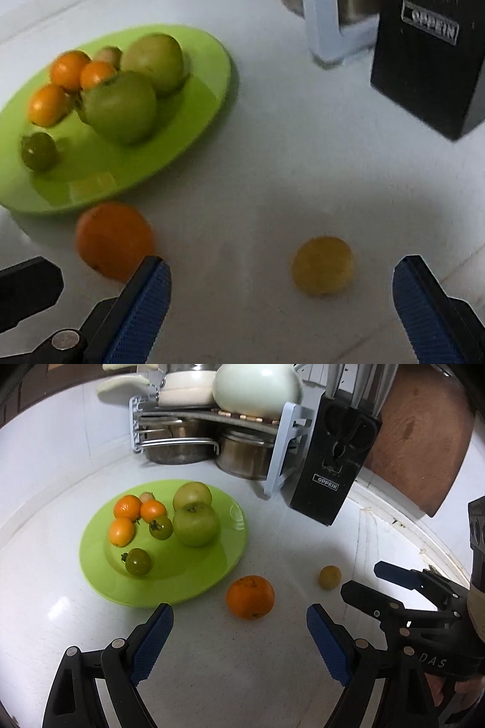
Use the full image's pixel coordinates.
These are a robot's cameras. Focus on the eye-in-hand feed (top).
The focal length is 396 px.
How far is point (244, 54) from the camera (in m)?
0.331
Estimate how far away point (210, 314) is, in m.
0.177
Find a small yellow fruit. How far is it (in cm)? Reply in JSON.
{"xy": [323, 265], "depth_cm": 16.5}
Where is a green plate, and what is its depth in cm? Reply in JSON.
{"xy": [207, 72], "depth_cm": 28.7}
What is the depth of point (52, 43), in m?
0.419
